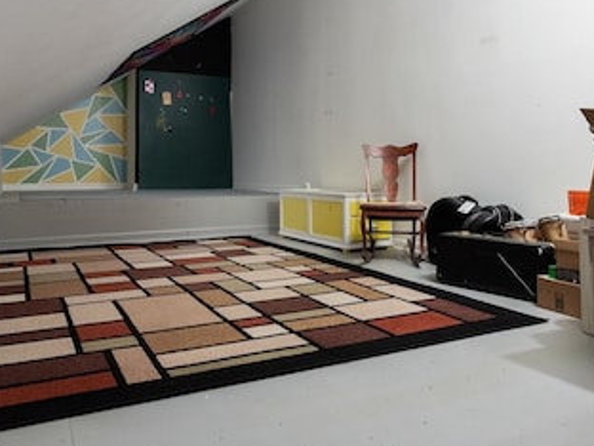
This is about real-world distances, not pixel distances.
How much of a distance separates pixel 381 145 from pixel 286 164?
1.90 meters

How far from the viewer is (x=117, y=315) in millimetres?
2504

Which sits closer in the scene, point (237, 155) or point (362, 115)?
point (362, 115)

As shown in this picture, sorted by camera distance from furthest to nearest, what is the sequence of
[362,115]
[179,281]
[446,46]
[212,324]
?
1. [362,115]
2. [446,46]
3. [179,281]
4. [212,324]

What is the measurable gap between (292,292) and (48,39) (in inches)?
66.7

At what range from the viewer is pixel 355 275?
344cm

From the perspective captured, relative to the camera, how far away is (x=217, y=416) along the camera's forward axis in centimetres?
156

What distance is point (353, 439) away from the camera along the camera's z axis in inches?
56.4

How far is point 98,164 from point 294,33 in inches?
139

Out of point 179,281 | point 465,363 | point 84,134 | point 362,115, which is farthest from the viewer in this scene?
point 84,134

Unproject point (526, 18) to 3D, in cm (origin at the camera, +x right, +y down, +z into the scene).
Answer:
(144, -129, 330)

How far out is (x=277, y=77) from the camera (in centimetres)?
638

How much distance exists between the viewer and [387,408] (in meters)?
1.60

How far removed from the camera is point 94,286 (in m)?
3.11

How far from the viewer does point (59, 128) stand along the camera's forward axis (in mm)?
7387

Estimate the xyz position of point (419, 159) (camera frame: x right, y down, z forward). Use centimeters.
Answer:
(96, -51, 423)

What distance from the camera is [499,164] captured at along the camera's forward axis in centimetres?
353

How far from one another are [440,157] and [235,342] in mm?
2476

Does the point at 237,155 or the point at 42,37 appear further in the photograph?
the point at 237,155

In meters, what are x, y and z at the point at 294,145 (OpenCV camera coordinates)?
(-0.03, -0.89, 6.10)

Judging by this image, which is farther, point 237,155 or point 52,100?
point 237,155

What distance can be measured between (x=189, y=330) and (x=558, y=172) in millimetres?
2269

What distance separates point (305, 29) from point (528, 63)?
301 centimetres
